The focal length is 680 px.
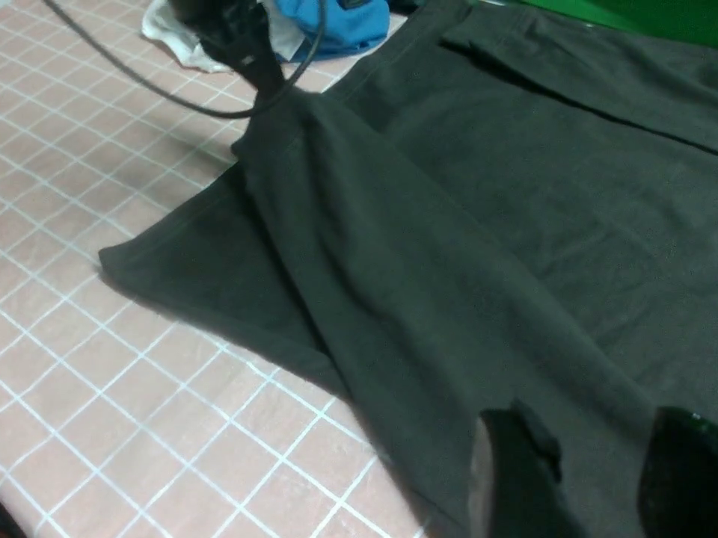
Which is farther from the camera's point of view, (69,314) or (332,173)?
(332,173)

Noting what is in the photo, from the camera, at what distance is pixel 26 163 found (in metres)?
0.676

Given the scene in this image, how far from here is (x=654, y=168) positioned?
22.71 inches

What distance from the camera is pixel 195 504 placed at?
1.382ft

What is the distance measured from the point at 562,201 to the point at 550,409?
19.4cm

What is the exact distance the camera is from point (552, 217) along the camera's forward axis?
0.551 meters

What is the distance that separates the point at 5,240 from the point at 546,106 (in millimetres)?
510

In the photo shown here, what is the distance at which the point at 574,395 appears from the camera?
0.446 m

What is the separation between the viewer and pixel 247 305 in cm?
52.2

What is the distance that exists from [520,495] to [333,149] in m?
0.554

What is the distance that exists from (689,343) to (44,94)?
691mm

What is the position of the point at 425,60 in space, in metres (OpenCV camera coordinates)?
(0.069, -0.217, 0.717)

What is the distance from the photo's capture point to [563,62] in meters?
0.684

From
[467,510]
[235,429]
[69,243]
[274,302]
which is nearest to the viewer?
[467,510]

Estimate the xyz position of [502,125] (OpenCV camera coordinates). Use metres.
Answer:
(0.132, -0.133, 0.636)

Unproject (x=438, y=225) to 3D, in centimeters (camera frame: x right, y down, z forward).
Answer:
(6.5, -3.6, 55.8)

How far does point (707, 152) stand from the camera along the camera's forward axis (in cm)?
58.5

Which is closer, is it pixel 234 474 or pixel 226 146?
pixel 234 474

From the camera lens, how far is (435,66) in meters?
0.708

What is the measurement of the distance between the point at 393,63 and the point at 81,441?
481 millimetres

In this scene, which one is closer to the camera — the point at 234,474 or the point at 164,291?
the point at 234,474

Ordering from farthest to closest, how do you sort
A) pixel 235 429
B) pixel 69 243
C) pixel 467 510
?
pixel 69 243
pixel 235 429
pixel 467 510

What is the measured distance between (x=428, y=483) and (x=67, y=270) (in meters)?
0.353
